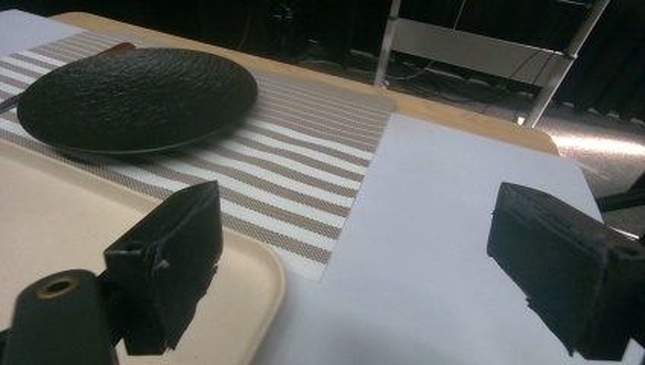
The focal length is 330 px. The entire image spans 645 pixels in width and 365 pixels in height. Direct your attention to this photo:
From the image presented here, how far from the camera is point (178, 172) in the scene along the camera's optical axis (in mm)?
271

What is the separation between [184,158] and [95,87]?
14.8 centimetres

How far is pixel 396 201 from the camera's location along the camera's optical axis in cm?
27.2

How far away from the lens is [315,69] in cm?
189.7

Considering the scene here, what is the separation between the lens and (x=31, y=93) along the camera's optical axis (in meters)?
0.30

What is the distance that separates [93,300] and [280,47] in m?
1.92

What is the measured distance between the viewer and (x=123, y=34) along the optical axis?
487 mm

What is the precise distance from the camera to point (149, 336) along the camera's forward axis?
0.220 ft

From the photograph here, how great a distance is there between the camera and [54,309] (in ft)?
0.18

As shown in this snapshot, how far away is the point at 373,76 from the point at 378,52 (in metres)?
0.25

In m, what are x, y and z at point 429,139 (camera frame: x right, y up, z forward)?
(0.114, 0.045, 0.349)

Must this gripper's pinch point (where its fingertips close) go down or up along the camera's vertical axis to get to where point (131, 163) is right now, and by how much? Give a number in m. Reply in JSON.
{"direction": "up", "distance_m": 0.022}

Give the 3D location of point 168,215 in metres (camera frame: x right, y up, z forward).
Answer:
(-0.035, -0.008, 0.075)

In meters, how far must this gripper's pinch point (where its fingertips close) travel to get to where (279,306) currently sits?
0.10

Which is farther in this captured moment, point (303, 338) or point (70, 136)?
point (70, 136)

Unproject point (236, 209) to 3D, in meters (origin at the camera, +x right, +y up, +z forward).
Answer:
(-0.064, -0.020, 0.248)

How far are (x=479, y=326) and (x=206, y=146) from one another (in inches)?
10.02

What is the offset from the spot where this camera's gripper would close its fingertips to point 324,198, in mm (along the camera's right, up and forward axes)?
(-7, -6, 153)

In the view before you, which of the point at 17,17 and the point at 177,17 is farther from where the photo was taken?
the point at 177,17

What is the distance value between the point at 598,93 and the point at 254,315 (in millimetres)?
2272

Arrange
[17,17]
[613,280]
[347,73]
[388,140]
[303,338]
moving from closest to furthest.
[613,280], [303,338], [388,140], [17,17], [347,73]

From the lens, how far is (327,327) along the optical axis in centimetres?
18.9

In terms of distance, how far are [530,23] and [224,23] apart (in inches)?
58.35

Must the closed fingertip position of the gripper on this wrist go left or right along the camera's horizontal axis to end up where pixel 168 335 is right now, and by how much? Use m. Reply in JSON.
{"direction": "left", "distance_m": 0.041}

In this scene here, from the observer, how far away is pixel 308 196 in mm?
266

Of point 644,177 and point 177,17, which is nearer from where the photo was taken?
point 644,177

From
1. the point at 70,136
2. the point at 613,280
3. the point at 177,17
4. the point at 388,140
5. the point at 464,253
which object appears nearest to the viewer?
the point at 613,280
